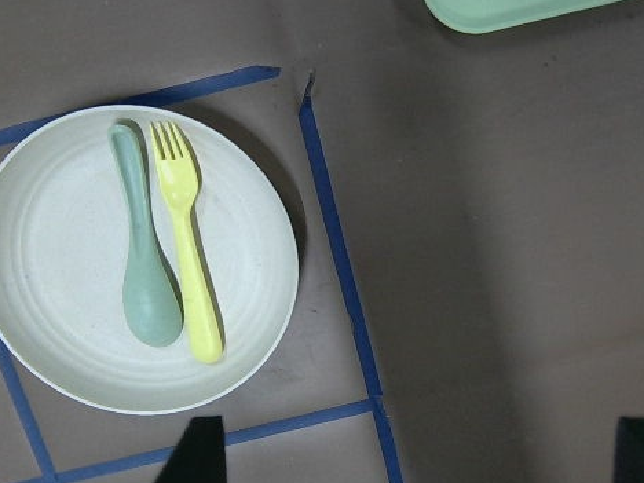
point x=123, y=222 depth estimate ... 43.1 centimetres
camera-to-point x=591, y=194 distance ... 41.8 centimetres
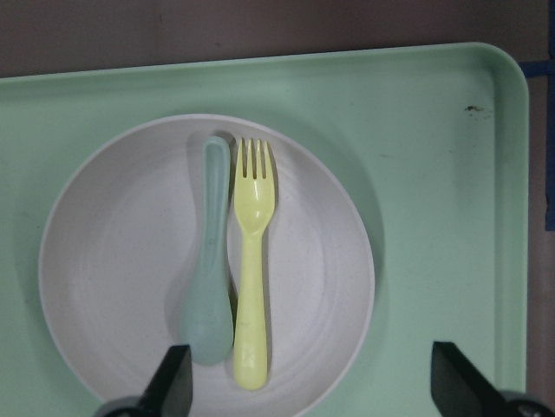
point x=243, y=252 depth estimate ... 25.2 centimetres
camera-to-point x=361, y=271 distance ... 25.5 centimetres
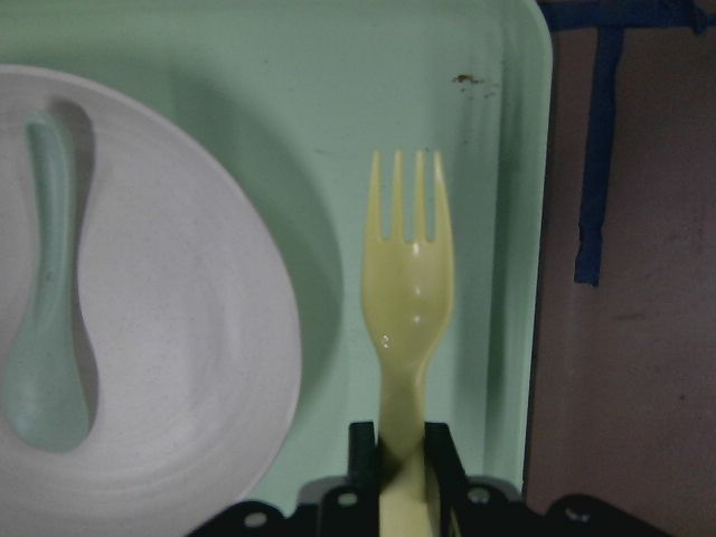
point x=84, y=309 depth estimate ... 21.8 centimetres
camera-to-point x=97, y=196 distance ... 20.5 centimetres
